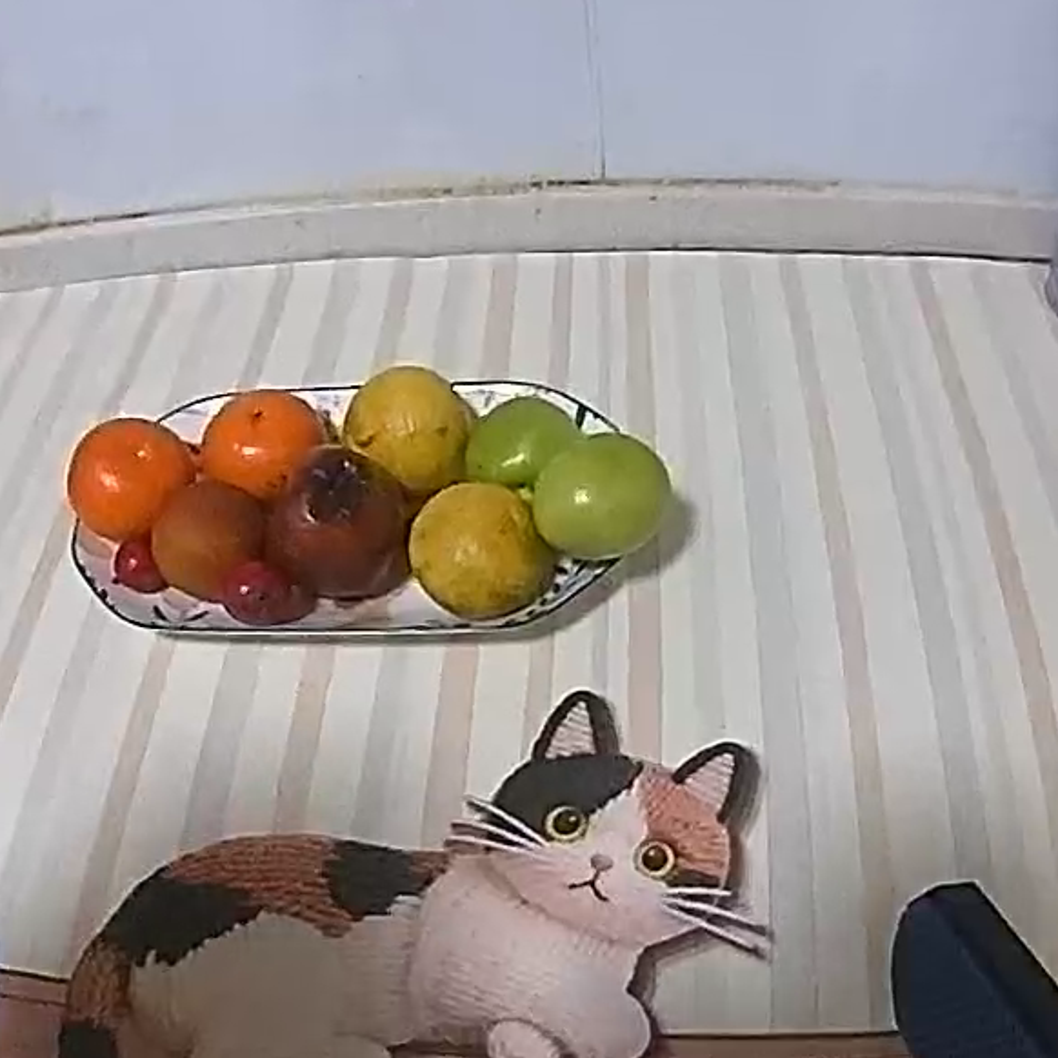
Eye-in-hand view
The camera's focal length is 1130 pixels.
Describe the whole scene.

A long patterned plate with a dark rim holds orange, brownish-red, yellow and green fruit, along with two small red ones, on a surface with pale pink and grey stripes. A calico cat figure with white whiskers lies in the foreground, and a dark object pokes in at the lower right. A pale, slightly stained wall runs along the back.

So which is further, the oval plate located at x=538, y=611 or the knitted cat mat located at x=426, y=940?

The oval plate

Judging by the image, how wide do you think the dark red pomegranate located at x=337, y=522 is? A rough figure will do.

7 cm

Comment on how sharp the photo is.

The photo is somewhat soft and grainy, with fine details smeared, though the main objects are still easy to make out.

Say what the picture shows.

A plate of assorted fruit sits on a striped surface, with a flat calico cat figure in front of it.

